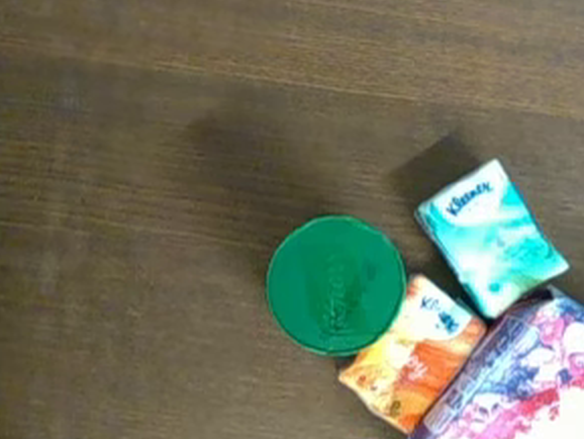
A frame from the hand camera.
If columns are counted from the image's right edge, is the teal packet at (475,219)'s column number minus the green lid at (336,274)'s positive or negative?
negative

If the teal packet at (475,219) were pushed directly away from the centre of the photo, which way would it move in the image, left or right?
right

